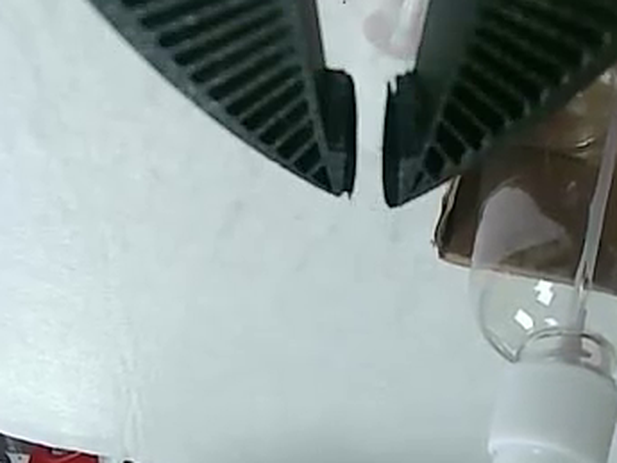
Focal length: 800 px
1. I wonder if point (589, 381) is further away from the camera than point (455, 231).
No.
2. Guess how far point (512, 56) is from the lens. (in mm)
Approximately 100 mm.
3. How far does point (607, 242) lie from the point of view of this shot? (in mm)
Approximately 161 mm.
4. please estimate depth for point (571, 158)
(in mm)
Approximately 178 mm.
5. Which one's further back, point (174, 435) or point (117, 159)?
Point (174, 435).
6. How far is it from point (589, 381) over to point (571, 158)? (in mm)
Approximately 55 mm.
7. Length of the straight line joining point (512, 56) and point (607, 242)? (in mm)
Approximately 74 mm.
